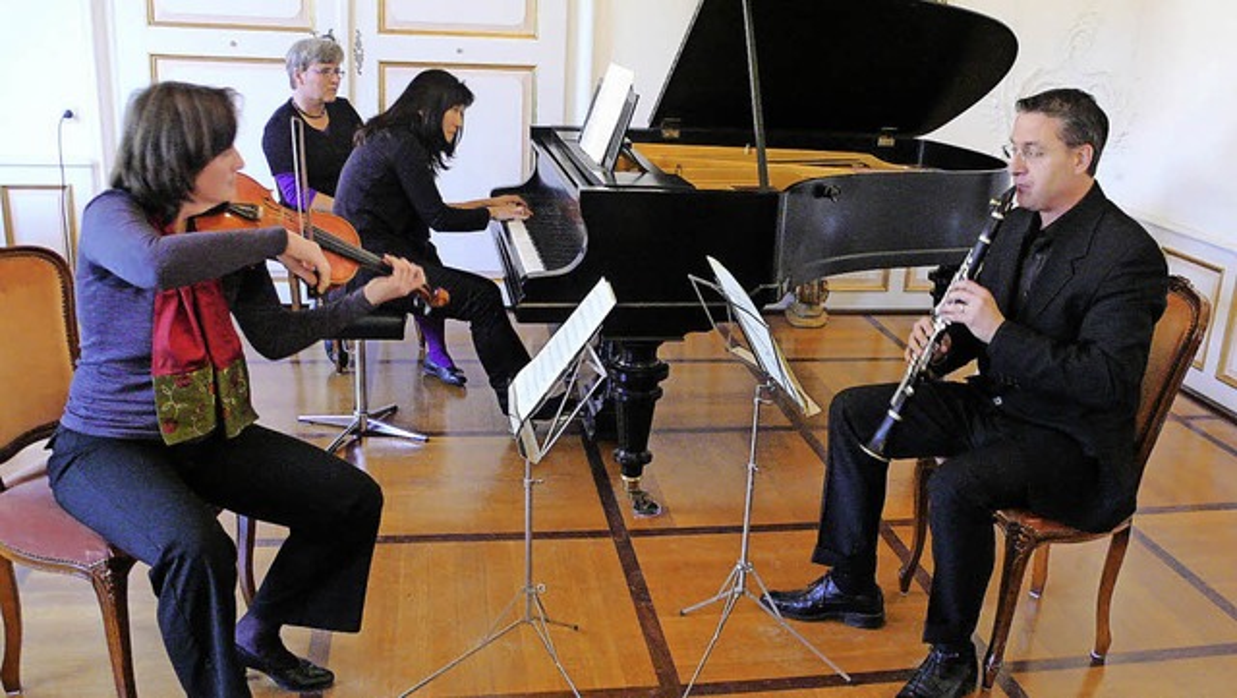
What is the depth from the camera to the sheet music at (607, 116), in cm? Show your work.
Edges: (628, 68), (593, 163)
Actual size across the view: about 33.2 cm
Size in pixels = sqrt((628 - 593)^2 + (163 - 68)^2) = 101 px
Focal length: about 1110 px
Depth = focal length * actual size / size in pixels = 1110 * 33.2 / 101 = 364.9 cm
